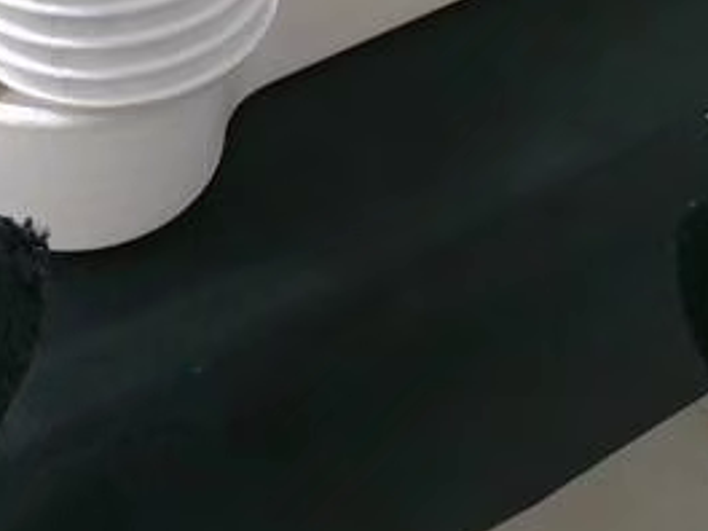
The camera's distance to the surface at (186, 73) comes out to 13.0 cm.
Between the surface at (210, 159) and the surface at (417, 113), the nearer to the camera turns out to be the surface at (210, 159).
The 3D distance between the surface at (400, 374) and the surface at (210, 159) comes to 5.1 cm.
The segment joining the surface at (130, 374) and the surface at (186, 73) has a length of 5.3 cm.
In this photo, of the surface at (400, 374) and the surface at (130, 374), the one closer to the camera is the surface at (130, 374).
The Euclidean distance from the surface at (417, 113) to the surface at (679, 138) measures 4.9 cm.
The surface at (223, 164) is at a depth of 18.6 cm.
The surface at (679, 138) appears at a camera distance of 20.3 cm.
